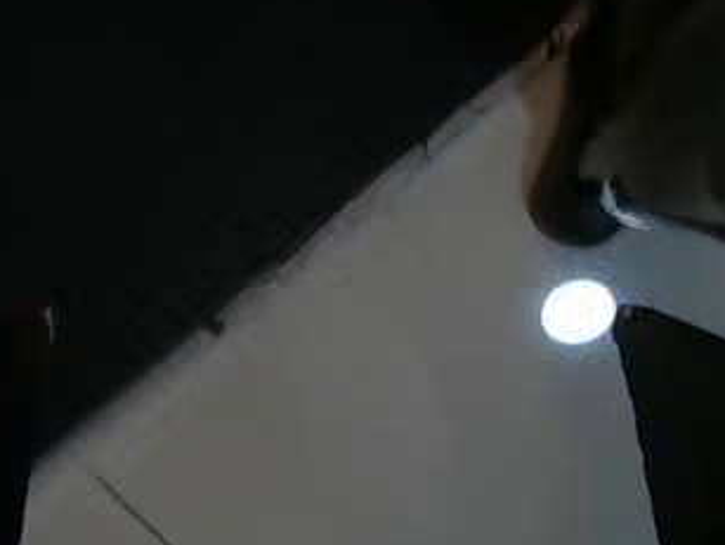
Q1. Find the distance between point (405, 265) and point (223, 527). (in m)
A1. 0.230m

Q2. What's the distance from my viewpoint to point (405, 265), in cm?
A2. 62.1cm

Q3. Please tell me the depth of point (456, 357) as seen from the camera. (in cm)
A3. 65.1cm

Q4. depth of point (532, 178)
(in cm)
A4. 60.3cm

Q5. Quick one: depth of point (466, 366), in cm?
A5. 64.9cm

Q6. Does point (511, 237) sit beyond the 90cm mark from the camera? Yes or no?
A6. No

